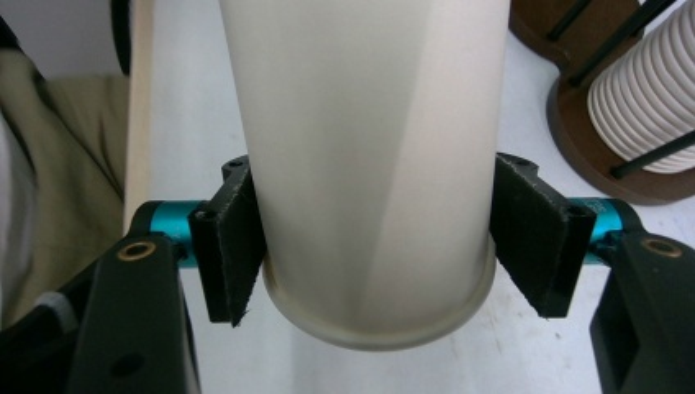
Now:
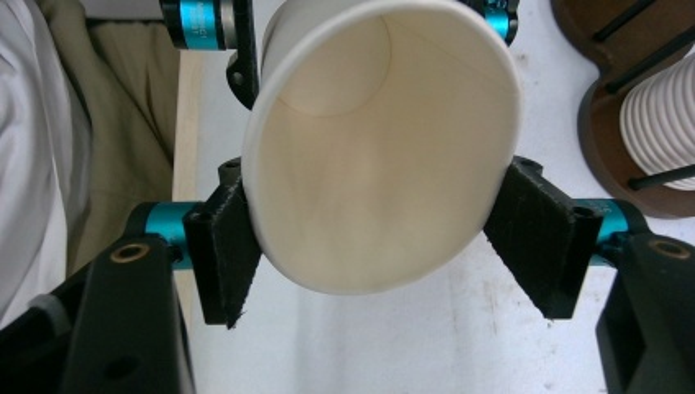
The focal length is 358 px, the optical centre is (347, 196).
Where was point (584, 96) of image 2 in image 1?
[549, 93]
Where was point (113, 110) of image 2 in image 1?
[62, 159]
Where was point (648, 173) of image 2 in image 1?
[627, 159]
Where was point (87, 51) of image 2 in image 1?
[32, 101]
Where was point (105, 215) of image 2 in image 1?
[51, 273]
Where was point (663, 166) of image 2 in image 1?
[640, 149]
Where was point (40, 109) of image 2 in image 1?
out of view
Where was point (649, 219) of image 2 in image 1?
[639, 209]
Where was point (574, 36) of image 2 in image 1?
[528, 39]
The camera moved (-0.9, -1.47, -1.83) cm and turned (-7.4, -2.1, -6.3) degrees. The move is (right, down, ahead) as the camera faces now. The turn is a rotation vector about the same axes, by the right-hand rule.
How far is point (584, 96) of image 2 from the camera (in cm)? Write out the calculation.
Same point in image 1: (549, 93)
Lens distortion: small
Corrected for the turn = (549, 93) rotated by (7.4, 2.1, 6.3) degrees = (590, 63)
Shift in y = 63 - 96 = -33 px
Pixels from centre = 63 - 196 = -133 px
Depth = (focal length × move down - pixels from centre × move ahead) / shift = (358 × (-1.47) - (-133) × (-1.83)) / (-33) = (-526.26 - 243.39) / (-33) = -769.65 / (-33) = 23.3 cm
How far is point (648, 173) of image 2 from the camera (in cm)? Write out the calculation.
Same point in image 1: (627, 159)
Lens distortion: small
Corrected for the turn = (627, 159) rotated by (7.4, 2.1, 6.3) degrees = (659, 143)
Shift in y = 143 - 173 = -30 px
Pixels from centre = 143 - 196 = -53 px
Depth = (focal length × move down - pixels from centre × move ahead) / shift = (358 × (-1.47) - (-53) × (-1.83)) / (-30) = (-526.26 - 96.99) / (-30) = -623.25 / (-30) = 20.8 cm
